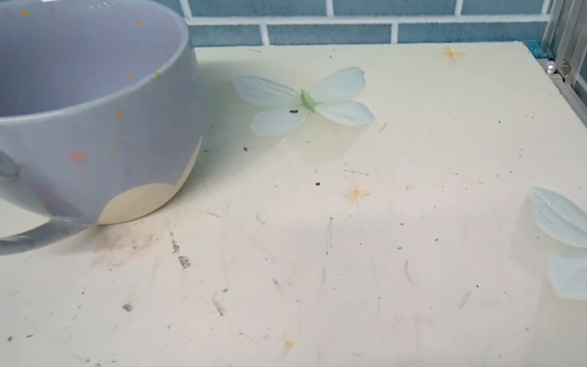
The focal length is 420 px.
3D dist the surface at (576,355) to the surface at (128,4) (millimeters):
291
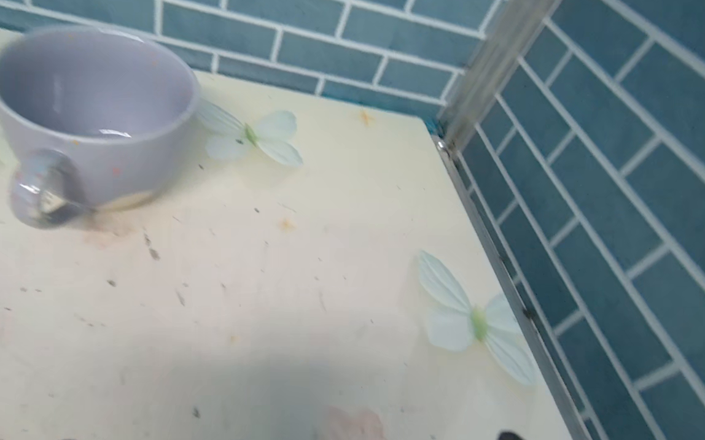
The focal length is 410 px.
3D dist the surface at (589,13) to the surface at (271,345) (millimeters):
379
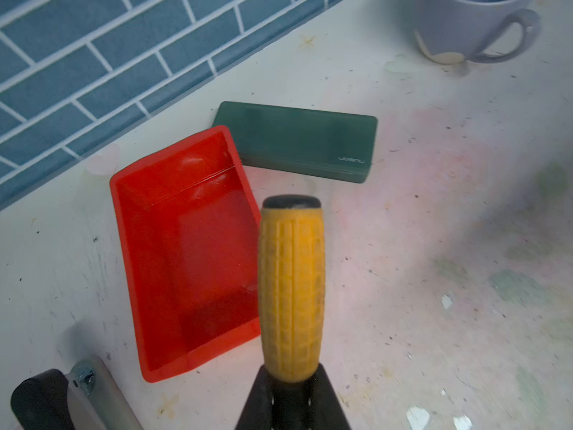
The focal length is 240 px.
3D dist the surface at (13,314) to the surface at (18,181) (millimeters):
181
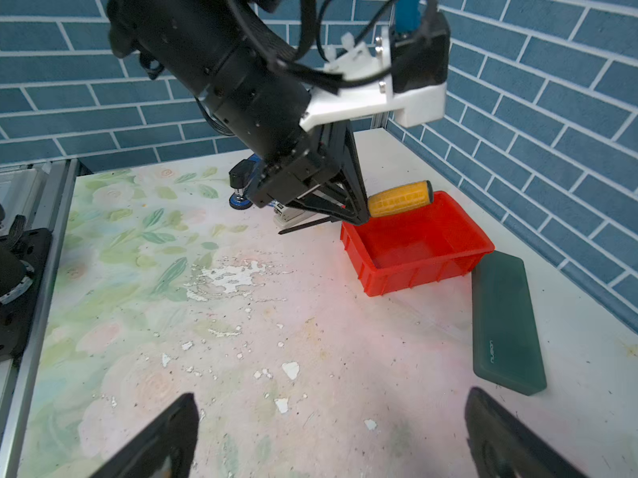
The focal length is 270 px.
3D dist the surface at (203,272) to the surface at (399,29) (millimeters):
355
